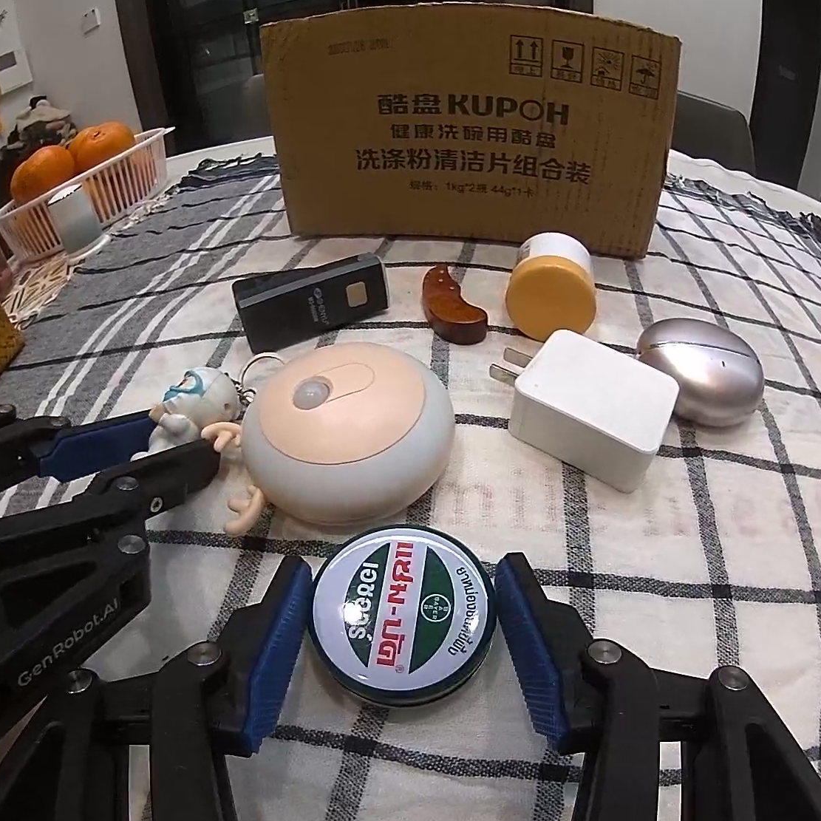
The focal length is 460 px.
Prompt: If the yellow-capped jar tows the round peach-topped night light behind it, which way is the pair heading in the image, left or right?
Response: Right

Prompt: To check whether a tray fits between them, you run a ruler from the round peach-topped night light toward the white charger. Which way in the picture does it point, right or left?
Response: Right

Prompt: Suppose the silver oval case @ (703,373) and a cup placed at the exact middle of the image trade positions. Which way does the silver oval case @ (703,373) travel, right or left?
Response: Left

